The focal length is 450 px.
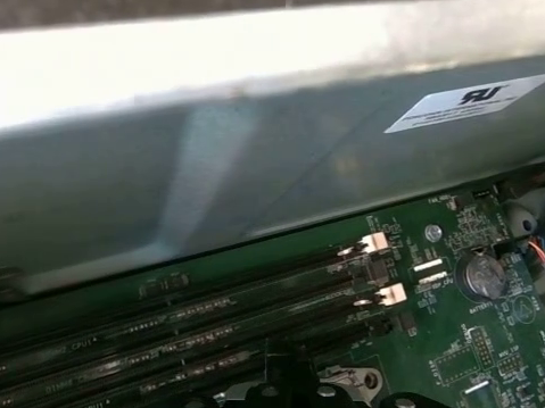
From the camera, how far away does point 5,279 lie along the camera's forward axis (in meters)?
0.131

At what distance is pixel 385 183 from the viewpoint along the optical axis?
14.5cm

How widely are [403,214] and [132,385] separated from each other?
0.424ft

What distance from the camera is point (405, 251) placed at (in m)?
0.197

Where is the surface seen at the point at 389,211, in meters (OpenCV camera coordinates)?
(0.052, 0.003, 0.200)

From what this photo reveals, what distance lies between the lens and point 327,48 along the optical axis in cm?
2.7

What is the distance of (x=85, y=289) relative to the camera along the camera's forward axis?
0.511ft

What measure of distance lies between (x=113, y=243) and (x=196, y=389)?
2.52 inches

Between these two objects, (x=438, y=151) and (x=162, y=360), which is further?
(x=162, y=360)

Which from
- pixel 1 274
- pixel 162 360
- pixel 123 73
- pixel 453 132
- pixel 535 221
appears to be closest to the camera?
pixel 123 73

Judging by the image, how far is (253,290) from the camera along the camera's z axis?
17.1cm

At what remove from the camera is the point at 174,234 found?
130mm

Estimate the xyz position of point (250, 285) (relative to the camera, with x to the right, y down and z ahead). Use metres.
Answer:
(-0.008, 0.031, 0.172)

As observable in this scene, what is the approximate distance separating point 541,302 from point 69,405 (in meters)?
0.202

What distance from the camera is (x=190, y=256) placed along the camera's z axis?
16.8 cm

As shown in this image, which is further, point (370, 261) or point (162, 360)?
point (370, 261)

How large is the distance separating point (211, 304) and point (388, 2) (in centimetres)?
14.9
